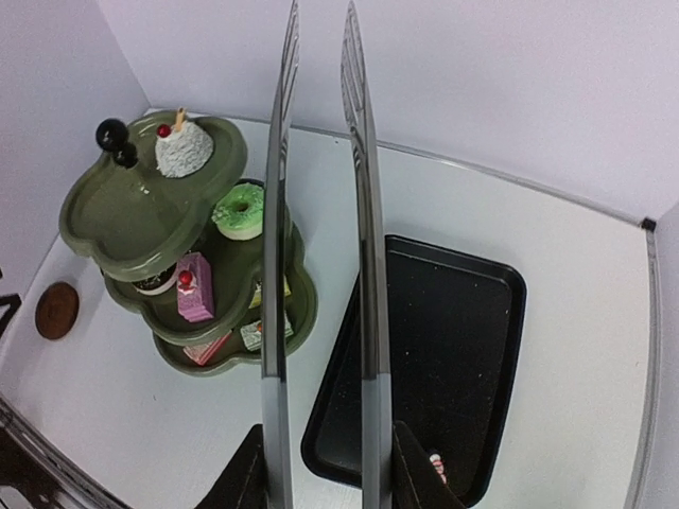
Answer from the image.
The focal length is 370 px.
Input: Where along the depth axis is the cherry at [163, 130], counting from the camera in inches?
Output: 11.5 in.
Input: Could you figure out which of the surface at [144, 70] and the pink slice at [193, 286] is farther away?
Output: The surface at [144, 70].
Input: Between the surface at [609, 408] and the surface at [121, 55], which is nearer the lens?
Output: The surface at [609, 408].
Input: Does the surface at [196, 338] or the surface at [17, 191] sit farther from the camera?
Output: The surface at [17, 191].
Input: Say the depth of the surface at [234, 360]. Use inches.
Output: 18.5 in.
